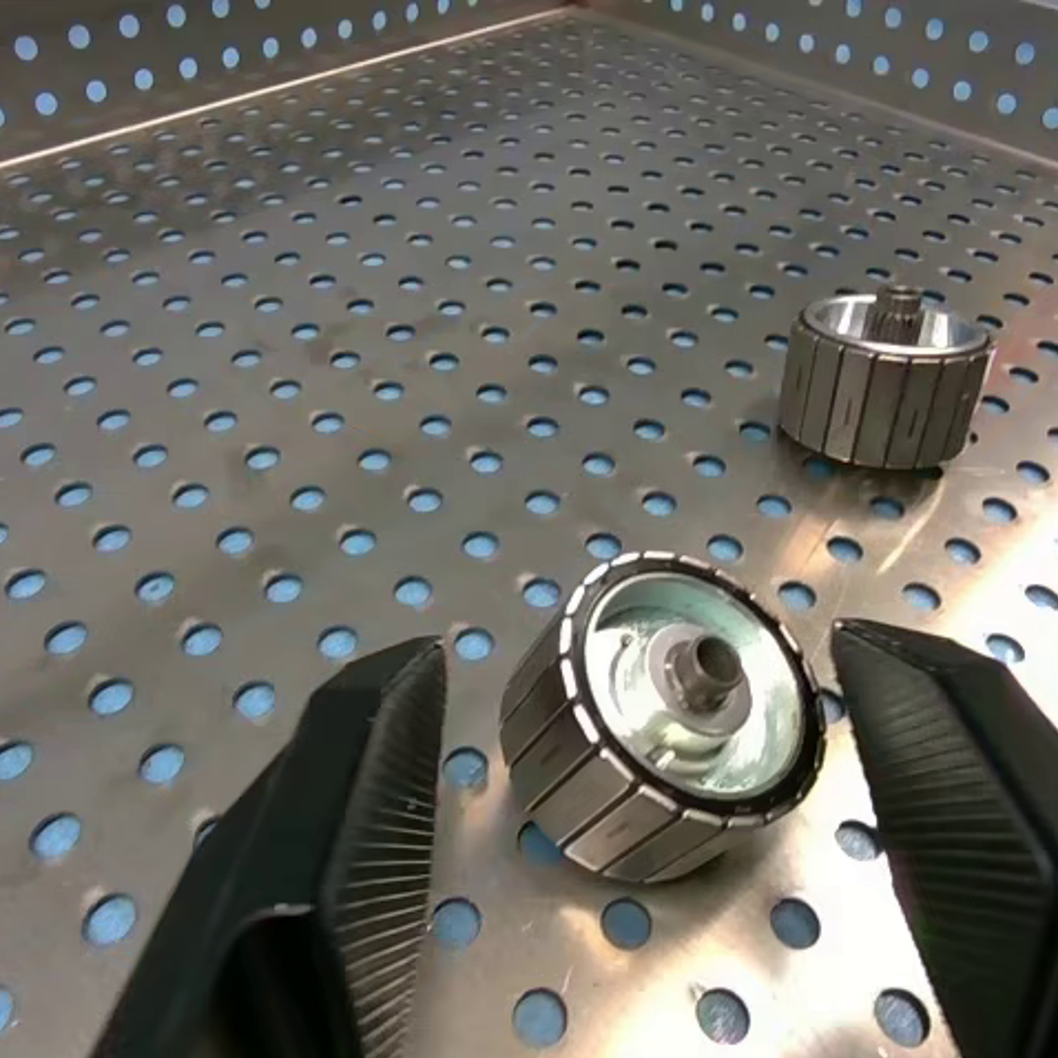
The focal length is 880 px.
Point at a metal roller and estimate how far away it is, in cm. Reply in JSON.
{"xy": [662, 724], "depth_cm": 11.2}
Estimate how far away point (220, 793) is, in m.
0.134
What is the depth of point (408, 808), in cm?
9.2
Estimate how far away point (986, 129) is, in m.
0.312
